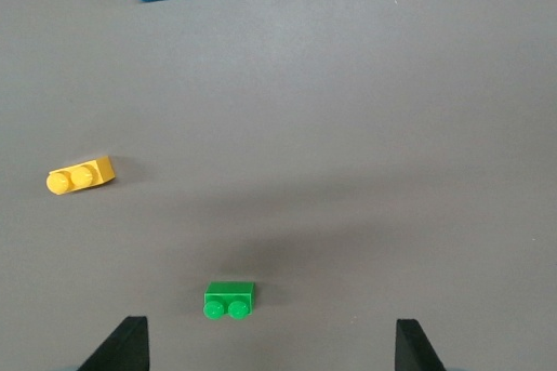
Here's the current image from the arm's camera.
Prompt: Determine the axial distance between the fingertips and the yellow block @ column 89, row 174.
Response: Around 353 mm to go.

Prompt: How far across, left or right, is the yellow block @ column 89, row 174 from the jaws?
Response: Best guess: 251 mm left.

Prompt: Relative to the gripper, how far over to the left or right is the green brick @ column 230, row 299?
Response: I'd say 83 mm left.

Prompt: Estimate depth: the green brick @ column 230, row 299.
Response: 556 mm from the camera.

